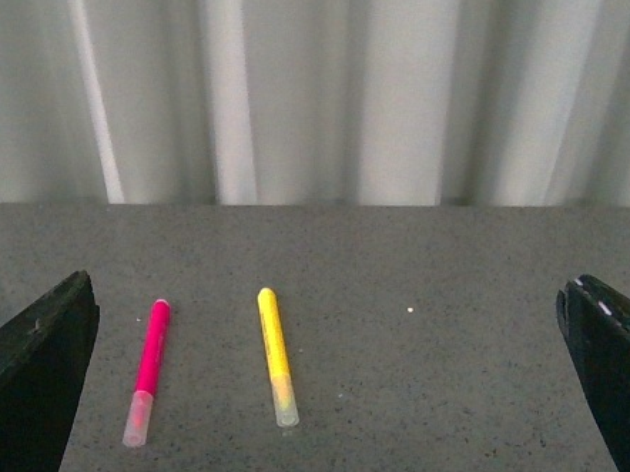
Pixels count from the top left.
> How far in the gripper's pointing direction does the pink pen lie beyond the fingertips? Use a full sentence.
Ignoring sideways offset, the pink pen is ahead of the fingertips along the gripper's pointing direction by 22.1 centimeters.
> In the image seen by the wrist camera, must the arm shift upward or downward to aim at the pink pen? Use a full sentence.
Judging by the wrist camera, the tool tip reaches alignment with the pink pen by moving down.
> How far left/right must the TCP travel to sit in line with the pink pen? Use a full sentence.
Compared with the fingertips, the pink pen sits off to the side by 10.3 centimeters left.
